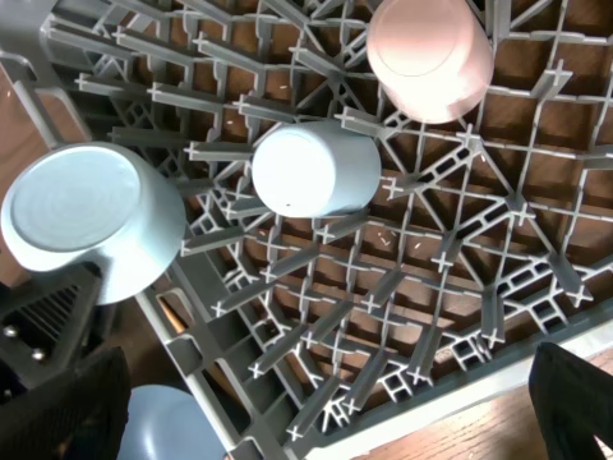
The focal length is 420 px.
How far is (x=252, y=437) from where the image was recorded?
336 mm

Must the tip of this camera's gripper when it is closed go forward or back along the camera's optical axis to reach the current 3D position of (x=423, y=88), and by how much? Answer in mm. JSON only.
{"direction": "forward", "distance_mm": 124}

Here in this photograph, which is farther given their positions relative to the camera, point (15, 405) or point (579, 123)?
point (579, 123)

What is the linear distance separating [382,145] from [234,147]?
12.1 cm

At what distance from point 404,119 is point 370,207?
7.6 centimetres

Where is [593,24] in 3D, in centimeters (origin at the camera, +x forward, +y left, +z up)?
(25.8, -18.9, 13.5)

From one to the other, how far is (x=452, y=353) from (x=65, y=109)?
1.403ft

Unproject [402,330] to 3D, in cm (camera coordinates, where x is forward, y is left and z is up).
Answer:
(34.9, -8.3, -8.5)

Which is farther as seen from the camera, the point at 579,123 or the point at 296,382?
the point at 296,382

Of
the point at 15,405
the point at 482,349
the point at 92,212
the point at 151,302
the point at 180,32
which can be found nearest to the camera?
the point at 15,405

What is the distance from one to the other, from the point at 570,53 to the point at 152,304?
0.354 metres

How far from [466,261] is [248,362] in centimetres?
21.1

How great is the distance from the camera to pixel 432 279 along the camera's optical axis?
0.331 m

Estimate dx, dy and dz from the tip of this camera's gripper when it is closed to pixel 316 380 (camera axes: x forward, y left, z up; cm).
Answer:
(28.3, -0.3, -10.2)

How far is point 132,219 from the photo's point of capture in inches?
10.39

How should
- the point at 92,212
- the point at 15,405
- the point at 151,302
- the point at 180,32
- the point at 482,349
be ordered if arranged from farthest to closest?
the point at 180,32 → the point at 151,302 → the point at 482,349 → the point at 92,212 → the point at 15,405

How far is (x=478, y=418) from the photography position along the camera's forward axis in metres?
0.335

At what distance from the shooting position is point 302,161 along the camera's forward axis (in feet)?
0.819

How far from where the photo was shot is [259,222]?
379 mm

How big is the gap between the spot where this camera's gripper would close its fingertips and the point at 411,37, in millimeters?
185

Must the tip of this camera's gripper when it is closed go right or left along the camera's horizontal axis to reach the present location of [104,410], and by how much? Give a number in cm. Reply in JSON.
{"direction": "left", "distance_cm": 4.8}

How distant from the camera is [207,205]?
397mm

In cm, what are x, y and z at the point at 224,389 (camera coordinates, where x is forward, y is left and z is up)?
(34.9, 6.8, -13.2)

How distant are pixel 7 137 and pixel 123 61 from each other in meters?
0.219

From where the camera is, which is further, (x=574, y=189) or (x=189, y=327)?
(x=189, y=327)

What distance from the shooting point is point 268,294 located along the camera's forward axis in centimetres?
38.5

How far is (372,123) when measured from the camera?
11.26 inches
